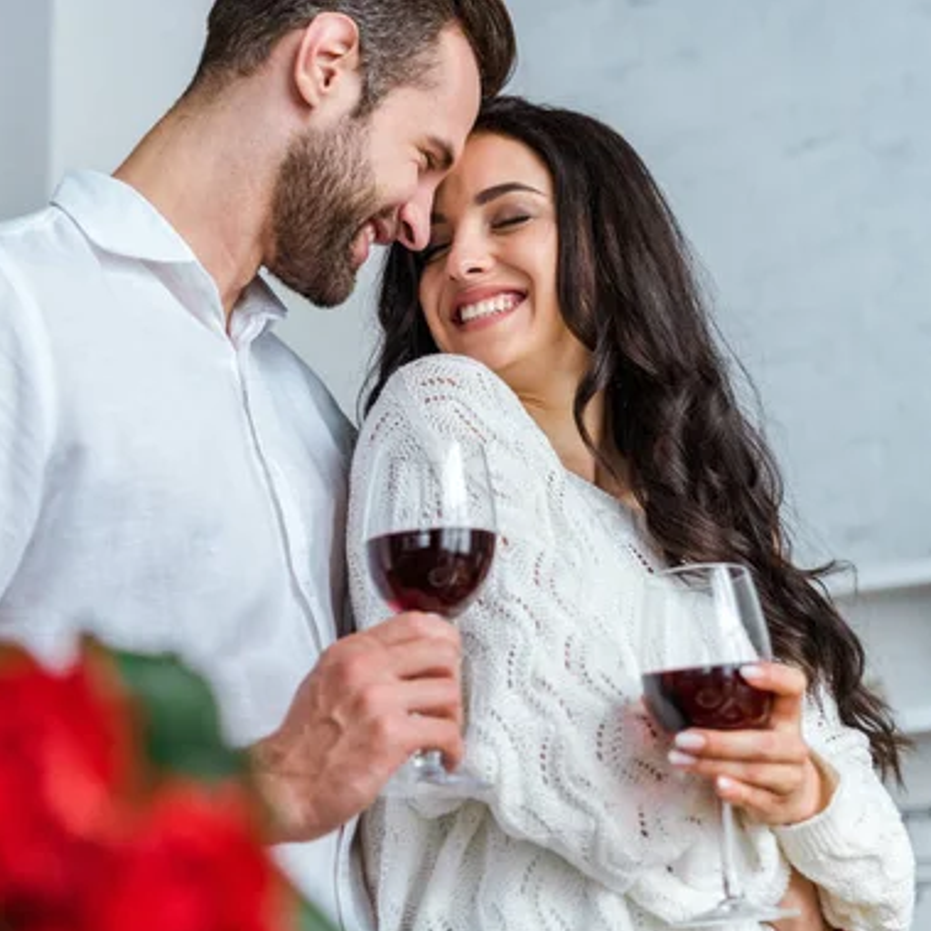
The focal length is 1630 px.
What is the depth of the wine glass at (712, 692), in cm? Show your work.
Edge pixels: (693, 564), (728, 923)
Physical size: about 25.0 cm
Size in pixels = sqrt((728 - 693)^2 + (923 - 564)^2) = 361 px
Depth = focal length * physical size / size in pixels = 1630 * 25.0 / 361 = 112.9 cm
